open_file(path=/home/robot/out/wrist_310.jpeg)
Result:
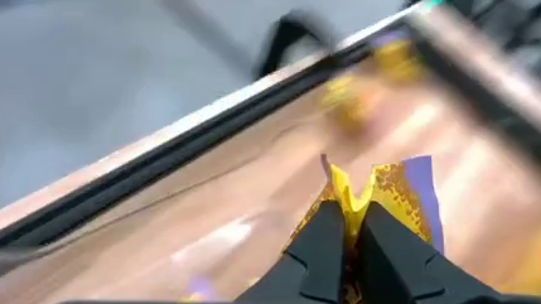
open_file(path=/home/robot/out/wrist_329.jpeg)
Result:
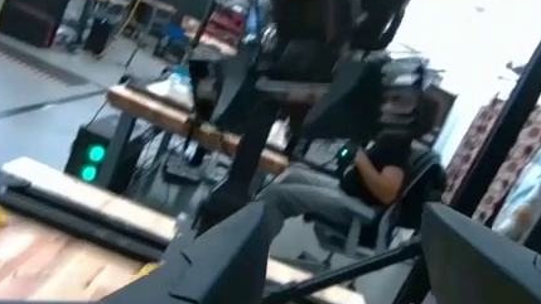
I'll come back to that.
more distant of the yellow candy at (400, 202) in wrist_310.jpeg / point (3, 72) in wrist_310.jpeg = point (3, 72) in wrist_310.jpeg
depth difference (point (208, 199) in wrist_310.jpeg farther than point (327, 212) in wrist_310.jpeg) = 26.8 centimeters
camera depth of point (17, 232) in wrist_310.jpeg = 30.1 centimeters
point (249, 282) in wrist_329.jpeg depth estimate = 8.3 centimeters
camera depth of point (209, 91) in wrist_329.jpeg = 34.2 centimeters
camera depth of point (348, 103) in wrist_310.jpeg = 45.2 centimeters
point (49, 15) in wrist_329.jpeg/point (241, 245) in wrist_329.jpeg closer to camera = point (241, 245) in wrist_329.jpeg
